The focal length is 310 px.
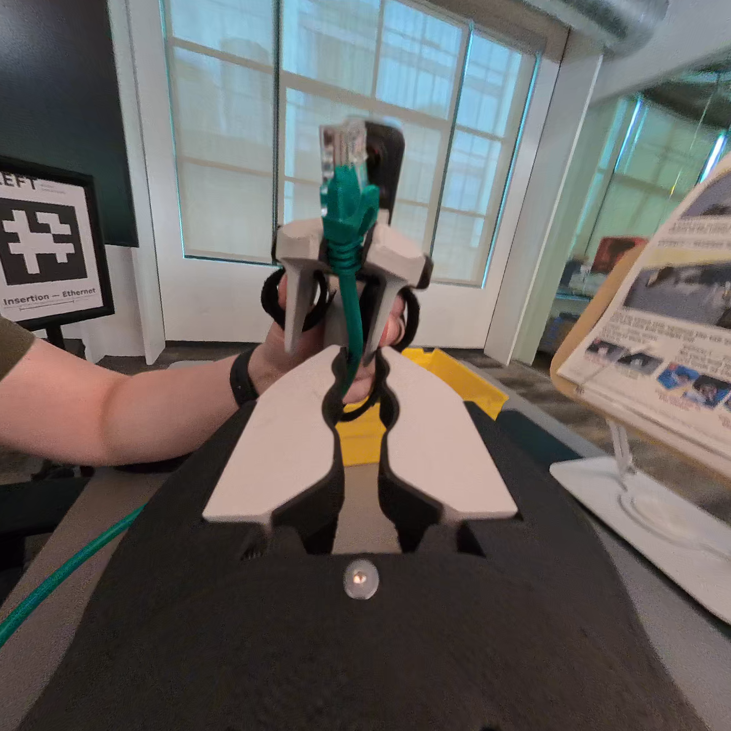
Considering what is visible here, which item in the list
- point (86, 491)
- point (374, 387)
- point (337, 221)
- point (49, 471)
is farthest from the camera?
point (49, 471)

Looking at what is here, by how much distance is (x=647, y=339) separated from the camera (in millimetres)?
369

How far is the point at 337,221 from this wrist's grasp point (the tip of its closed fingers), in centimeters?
6.7

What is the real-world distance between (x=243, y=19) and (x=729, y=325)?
321.9 centimetres

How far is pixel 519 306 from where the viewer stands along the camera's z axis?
3257mm

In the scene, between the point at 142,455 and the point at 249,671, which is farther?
the point at 142,455

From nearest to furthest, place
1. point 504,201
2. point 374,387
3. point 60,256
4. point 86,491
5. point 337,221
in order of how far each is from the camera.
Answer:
point 337,221, point 374,387, point 86,491, point 60,256, point 504,201

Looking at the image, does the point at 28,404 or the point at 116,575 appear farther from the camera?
the point at 28,404

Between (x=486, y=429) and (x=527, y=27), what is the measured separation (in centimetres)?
405.4

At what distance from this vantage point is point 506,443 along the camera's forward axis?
0.081m

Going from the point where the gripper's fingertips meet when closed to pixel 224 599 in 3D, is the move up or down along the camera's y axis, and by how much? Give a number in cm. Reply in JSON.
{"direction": "down", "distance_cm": 4.3}

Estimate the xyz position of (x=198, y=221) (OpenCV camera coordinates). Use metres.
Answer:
(-1.342, -1.159, 2.460)

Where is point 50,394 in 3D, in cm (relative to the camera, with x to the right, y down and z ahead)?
(-30.7, 2.8, 30.0)

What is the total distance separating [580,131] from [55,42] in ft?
11.279

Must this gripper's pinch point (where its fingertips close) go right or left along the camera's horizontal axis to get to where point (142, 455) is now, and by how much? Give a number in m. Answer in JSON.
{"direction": "left", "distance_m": 0.236}

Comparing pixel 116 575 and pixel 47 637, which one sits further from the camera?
pixel 47 637

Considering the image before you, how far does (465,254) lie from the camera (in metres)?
3.314

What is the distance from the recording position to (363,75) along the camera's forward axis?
2457 mm

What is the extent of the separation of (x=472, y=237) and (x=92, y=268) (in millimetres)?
3311

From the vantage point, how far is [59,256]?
0.646 metres

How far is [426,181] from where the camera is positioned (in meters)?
2.914

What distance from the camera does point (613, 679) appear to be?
0.040 m

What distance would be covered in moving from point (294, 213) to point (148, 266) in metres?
1.216

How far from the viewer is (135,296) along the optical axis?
7.431ft

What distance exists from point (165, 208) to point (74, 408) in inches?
104.25

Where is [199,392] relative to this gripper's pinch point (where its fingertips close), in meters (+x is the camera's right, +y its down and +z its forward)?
(-0.160, 0.033, 0.154)

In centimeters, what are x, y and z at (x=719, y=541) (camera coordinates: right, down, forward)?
(42.4, 21.1, 36.8)
